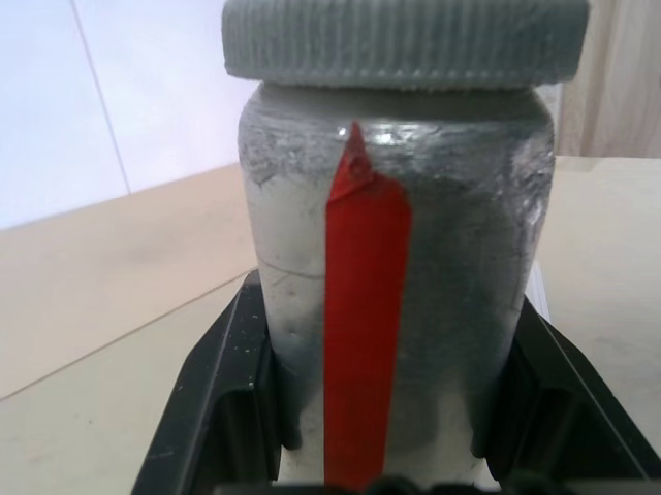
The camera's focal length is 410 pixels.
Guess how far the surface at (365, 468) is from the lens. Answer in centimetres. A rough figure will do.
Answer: around 7 cm
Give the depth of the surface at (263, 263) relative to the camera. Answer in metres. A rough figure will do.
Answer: around 0.06 m
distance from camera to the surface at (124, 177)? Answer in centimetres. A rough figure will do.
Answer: around 64 cm
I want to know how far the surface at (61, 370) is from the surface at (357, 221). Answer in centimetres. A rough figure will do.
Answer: around 26 cm
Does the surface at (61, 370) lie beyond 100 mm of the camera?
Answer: yes
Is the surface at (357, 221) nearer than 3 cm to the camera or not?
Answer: no
